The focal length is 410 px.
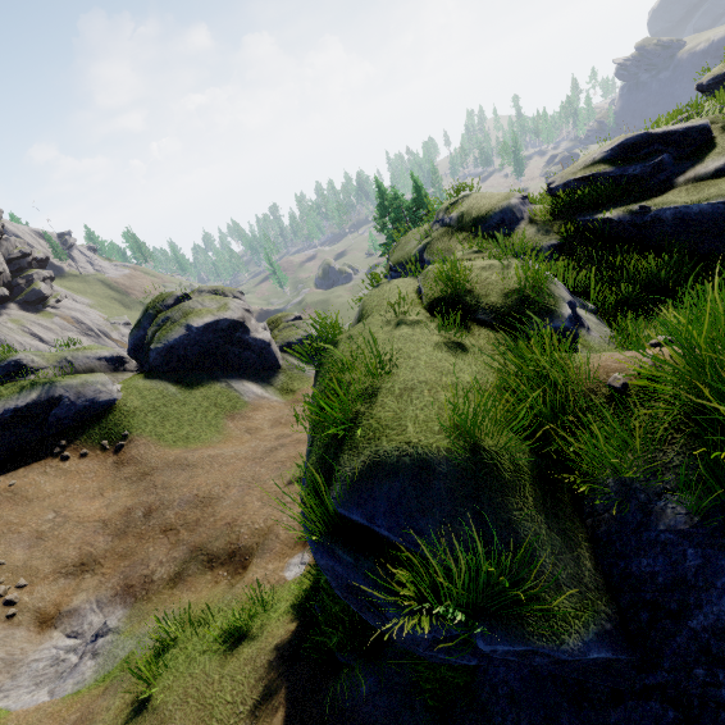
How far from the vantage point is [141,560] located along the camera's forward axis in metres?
10.2

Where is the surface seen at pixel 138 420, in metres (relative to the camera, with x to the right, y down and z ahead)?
(-8.52, 2.24, 15.36)

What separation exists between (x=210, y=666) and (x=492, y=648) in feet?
16.4

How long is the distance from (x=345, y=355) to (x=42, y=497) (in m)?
12.1

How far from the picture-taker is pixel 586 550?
12.3ft

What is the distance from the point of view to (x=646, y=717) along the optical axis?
3.32 m

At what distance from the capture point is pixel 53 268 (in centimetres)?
7382

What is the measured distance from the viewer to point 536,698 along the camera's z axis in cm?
405

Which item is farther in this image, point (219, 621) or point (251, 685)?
point (219, 621)

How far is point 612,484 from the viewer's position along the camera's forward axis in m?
3.76

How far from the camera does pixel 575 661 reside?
3.30 meters

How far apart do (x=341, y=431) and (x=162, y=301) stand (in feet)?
60.3

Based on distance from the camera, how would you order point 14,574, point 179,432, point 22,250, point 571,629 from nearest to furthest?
point 571,629 → point 14,574 → point 179,432 → point 22,250

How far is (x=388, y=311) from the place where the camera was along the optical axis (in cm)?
813

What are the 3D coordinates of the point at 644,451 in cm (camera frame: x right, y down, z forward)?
(247, 79, 365)

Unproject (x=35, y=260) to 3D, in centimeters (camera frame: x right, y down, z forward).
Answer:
(-4818, -1490, 5931)

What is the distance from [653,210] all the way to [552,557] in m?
9.30

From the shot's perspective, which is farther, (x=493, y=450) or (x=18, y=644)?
(x=18, y=644)

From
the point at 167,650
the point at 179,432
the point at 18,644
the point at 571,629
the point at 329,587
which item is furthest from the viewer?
the point at 179,432

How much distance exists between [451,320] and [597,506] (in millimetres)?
3709

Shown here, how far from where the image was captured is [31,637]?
28.9ft

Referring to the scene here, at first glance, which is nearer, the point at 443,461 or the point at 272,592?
the point at 443,461

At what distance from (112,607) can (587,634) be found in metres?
10.2
